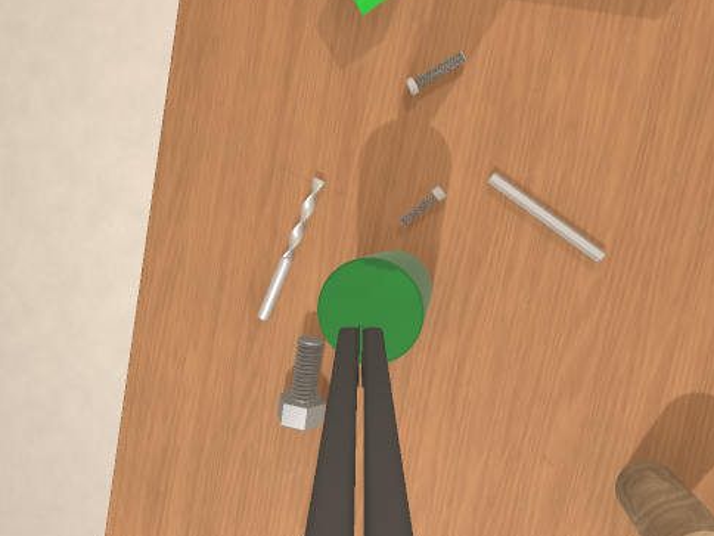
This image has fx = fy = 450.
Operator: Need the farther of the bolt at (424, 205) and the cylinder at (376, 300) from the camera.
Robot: the bolt
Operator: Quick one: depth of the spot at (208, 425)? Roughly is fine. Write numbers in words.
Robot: thirty centimetres
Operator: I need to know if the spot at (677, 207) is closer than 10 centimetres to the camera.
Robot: no
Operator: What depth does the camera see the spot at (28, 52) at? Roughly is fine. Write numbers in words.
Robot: one hundred four centimetres
